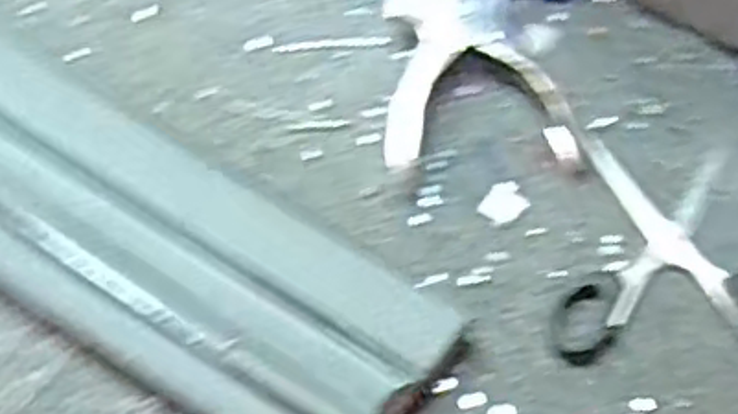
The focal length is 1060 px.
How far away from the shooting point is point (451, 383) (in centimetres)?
50.3

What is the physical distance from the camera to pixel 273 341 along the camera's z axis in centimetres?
48.2

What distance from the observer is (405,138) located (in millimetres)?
559

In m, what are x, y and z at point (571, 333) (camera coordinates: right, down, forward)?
(0.100, 0.062, 0.511)

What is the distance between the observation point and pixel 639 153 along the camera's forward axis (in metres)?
0.56

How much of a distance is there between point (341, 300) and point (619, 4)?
24.4 cm

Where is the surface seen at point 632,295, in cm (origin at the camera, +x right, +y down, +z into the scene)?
(13.1, 4.4, 51.4)

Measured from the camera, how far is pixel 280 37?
0.62 meters

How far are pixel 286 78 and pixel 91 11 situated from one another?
124 mm

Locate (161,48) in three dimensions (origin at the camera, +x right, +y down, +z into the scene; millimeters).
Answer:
(-116, -88, 614)

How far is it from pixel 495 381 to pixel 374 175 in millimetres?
133

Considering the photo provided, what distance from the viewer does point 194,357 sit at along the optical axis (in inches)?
19.41

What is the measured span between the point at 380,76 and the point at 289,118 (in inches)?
2.23

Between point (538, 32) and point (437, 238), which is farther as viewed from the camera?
point (538, 32)

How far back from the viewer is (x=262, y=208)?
1.791 feet

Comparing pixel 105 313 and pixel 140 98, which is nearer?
pixel 105 313

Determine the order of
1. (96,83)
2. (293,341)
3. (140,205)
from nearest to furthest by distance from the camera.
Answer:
(293,341), (140,205), (96,83)

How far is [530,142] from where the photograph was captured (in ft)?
1.86

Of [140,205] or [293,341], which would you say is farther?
[140,205]

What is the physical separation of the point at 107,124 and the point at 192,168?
53 mm

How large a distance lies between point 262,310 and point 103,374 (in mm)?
90

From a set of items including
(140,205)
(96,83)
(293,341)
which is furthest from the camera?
(96,83)

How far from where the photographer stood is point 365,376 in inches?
18.71
